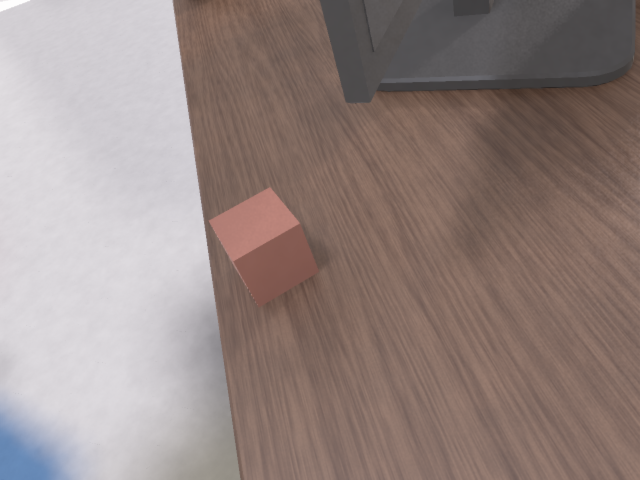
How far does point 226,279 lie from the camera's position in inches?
11.01

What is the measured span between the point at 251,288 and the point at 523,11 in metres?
0.277

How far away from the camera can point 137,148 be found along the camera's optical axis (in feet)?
7.157

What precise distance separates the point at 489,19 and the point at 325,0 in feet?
0.912

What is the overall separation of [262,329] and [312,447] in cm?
6.4

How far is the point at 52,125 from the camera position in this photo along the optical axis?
99.93 inches

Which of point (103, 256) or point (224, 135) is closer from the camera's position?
point (224, 135)

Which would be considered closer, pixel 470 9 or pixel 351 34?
pixel 351 34

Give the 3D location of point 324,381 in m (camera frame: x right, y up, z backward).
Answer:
(0.002, -0.059, -0.224)

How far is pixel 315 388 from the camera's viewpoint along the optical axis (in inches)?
8.76

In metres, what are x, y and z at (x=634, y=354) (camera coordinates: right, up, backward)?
(0.116, -0.042, -0.198)

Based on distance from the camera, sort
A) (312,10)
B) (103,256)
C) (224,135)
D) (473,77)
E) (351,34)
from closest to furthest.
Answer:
1. (351,34)
2. (473,77)
3. (224,135)
4. (312,10)
5. (103,256)

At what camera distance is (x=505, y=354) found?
0.211 metres

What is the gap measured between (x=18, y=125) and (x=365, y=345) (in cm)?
290.2

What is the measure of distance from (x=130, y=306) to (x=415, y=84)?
1.387 m

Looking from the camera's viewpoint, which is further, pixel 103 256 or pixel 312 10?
pixel 103 256

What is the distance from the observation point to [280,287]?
10.24 inches

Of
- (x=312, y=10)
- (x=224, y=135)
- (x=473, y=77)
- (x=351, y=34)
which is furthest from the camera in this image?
(x=312, y=10)

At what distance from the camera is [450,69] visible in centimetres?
34.4

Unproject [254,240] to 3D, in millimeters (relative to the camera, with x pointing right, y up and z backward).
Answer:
(-30, 0, -243)

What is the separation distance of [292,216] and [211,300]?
4.233 ft

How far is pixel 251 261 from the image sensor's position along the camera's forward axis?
242 mm

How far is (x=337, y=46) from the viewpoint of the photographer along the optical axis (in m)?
0.150
